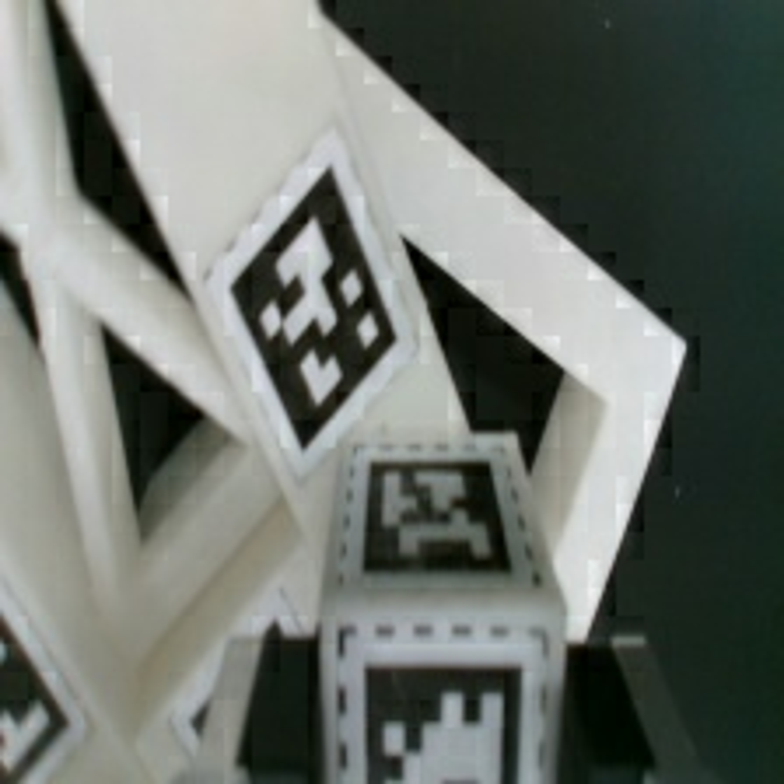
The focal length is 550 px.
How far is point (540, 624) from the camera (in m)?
0.068
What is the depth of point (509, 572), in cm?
7.1
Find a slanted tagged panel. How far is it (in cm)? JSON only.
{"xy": [323, 309], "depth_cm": 9.8}
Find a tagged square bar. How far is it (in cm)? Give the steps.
Position in the image: (435, 589)
Edges: (323, 609), (561, 609)
Span in pixels = 561 - 323 = 238 px
Physical span ≈ 2.9 cm
Depth = focal length × physical span / span in pixels = 550 × 2.9 / 238 = 6.7 cm
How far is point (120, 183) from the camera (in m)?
0.177
